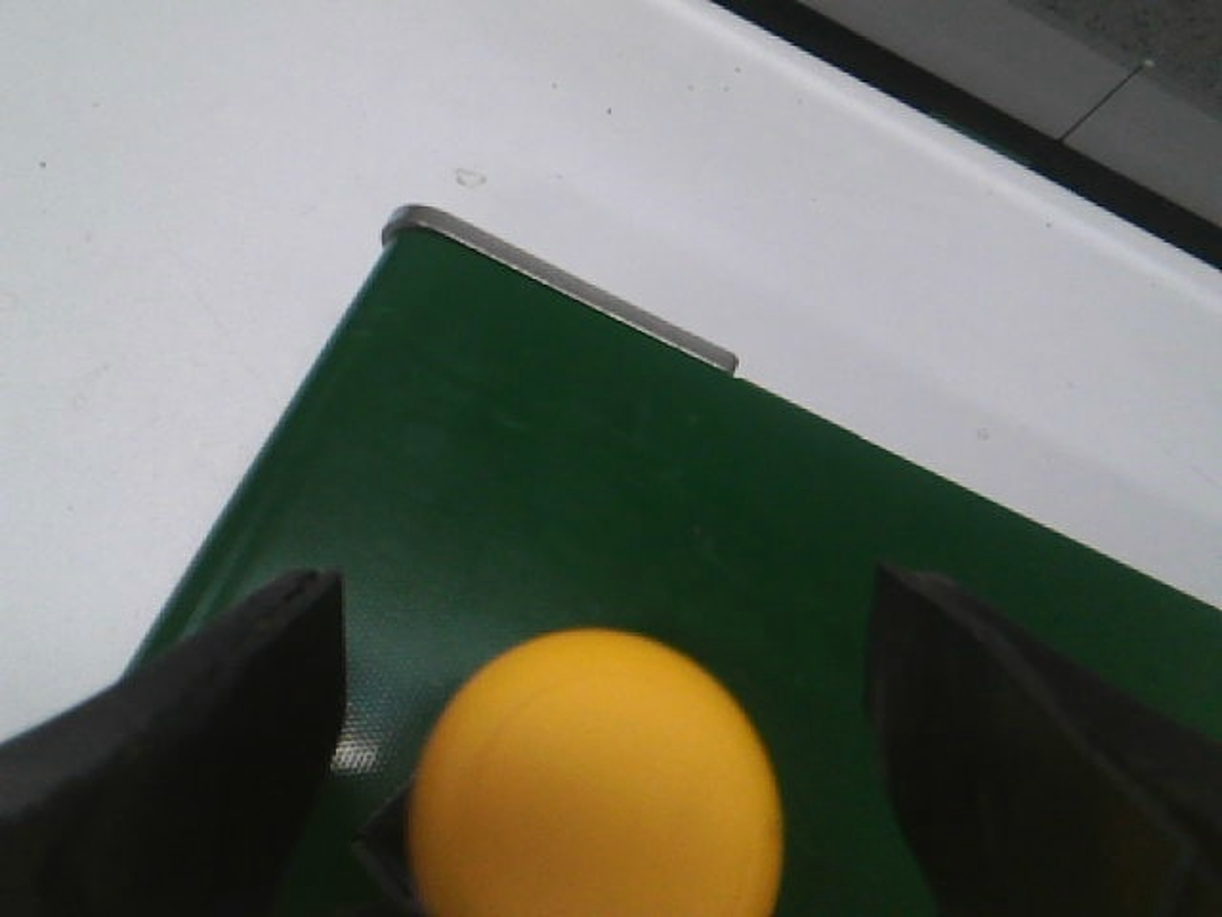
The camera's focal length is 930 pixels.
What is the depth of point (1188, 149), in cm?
32.8
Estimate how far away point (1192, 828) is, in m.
0.07
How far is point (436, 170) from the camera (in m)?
0.28
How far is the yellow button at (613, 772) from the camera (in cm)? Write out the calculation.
Physical span ~ 4.5 cm
Opposite edges: (417, 772), (772, 772)
Apparent span = 772 - 417 = 355 px
Depth = focal length * physical span / apparent span = 930 * 4.5 / 355 = 11.8 cm
